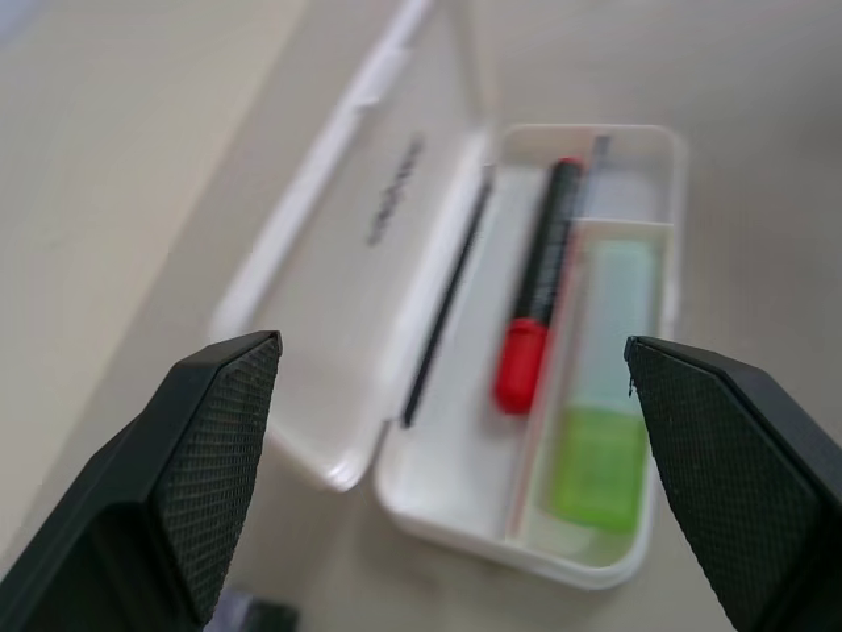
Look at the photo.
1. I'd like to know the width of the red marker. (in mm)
16 millimetres wide.
